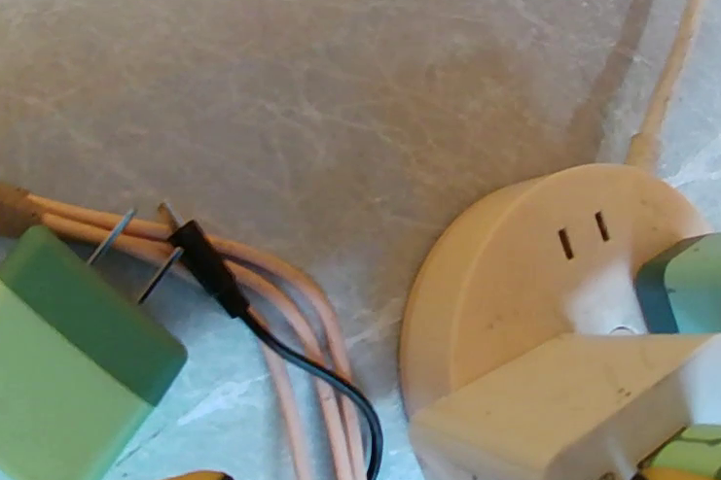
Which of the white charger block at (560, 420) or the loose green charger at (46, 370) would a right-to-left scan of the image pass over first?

The white charger block

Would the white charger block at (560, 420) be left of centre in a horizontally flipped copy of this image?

Yes

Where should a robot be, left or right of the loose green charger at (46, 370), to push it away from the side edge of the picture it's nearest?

Left

